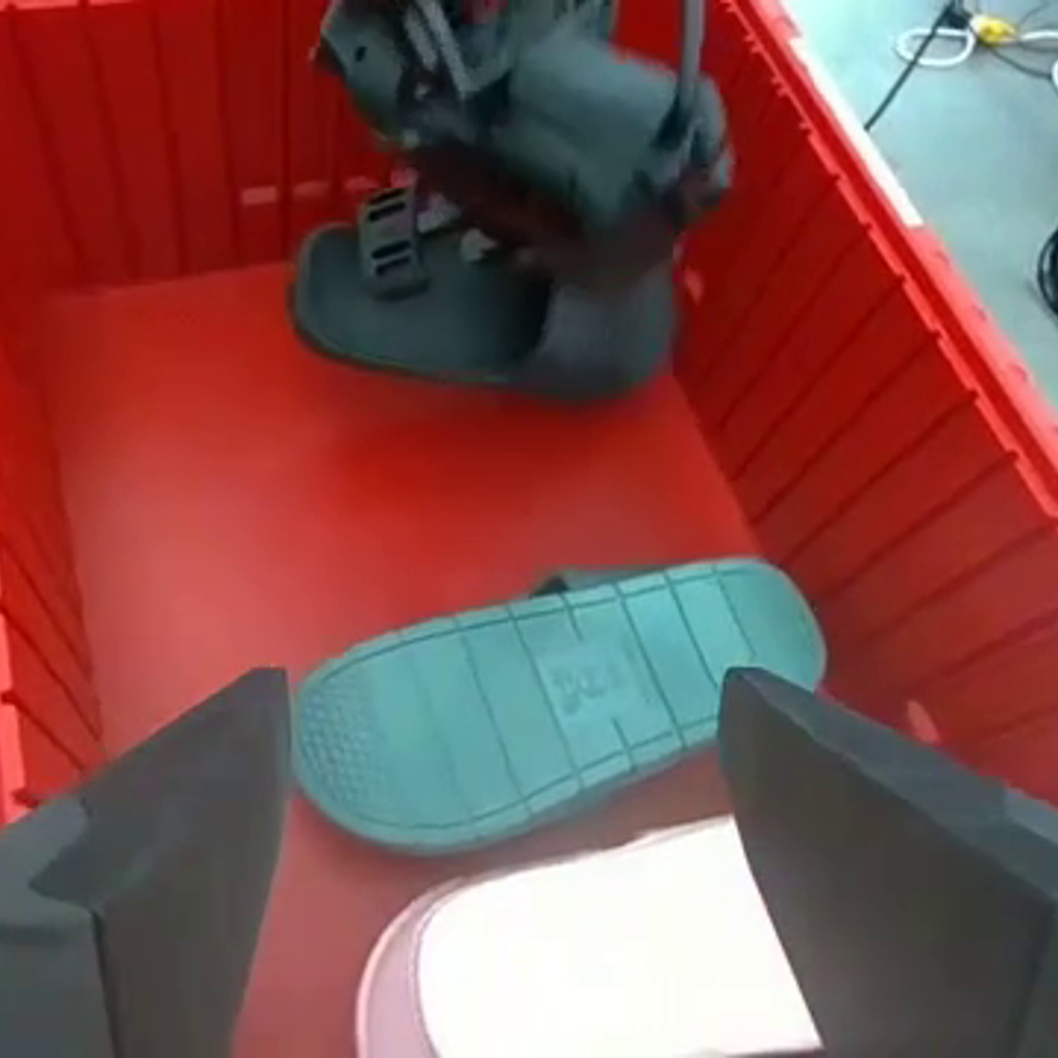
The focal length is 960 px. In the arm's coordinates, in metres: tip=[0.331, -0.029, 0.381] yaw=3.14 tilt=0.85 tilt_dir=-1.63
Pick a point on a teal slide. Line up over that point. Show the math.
Teal slide: pixel (492, 715)
Spot straight below the gripper: (404, 938)
Gap right in the picture: about 0.039 m
Gap up in the picture: about 0.093 m
Picture right, in the arm's axes = (cos(yaw), sin(yaw)) = (cos(3.14), sin(3.14)) = (-1.000, 0.002)
Picture up, in the arm's axes = (-sin(yaw), cos(yaw)) = (-0.002, -1.000)
Move = gap right * picture right + gap up * picture up = 0.039 * (-1.000, 0.002) + 0.093 * (-0.002, -1.000) = (-0.039, -0.093) m
New position = tip + move = (0.331, -0.029) + (-0.039, -0.093) = (0.292, -0.122) m
Length of the move = sqrt((-0.039)^2 + (-0.093)^2) = 0.101 m
Lined up to begin with (within 0.02 m)? 0.101 >= 0.02, so no
